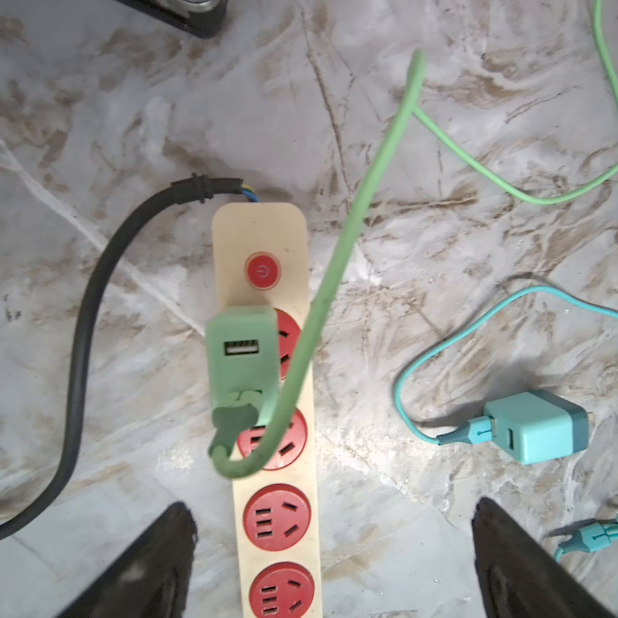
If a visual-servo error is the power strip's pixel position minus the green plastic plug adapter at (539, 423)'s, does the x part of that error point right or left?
left
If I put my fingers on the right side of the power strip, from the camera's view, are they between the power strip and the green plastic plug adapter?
yes
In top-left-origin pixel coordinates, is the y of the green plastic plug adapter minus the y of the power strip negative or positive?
positive
